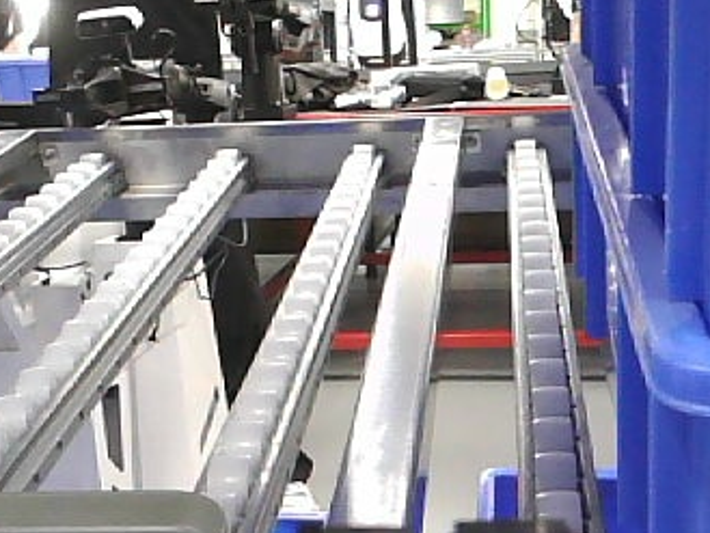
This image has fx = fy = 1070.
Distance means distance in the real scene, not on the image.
* **point column 480, row 137 to point column 585, row 57 straight line:** 64 centimeters
* **lens-to-point column 706, row 37 distance:** 27 centimeters
* **point column 585, row 57 observed depth:** 63 centimeters
* **depth of point column 180, row 223:** 102 centimeters
